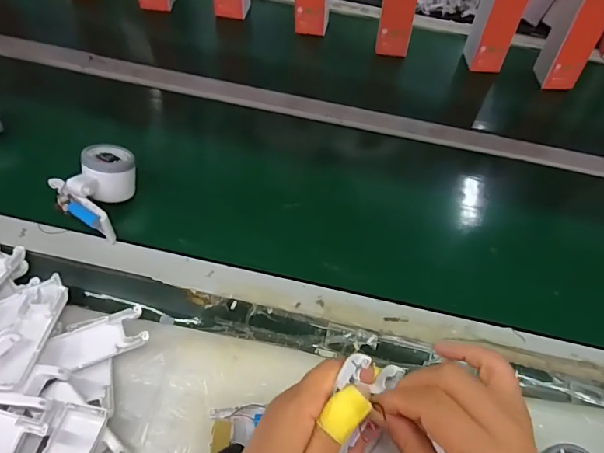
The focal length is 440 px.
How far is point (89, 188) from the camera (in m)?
0.502
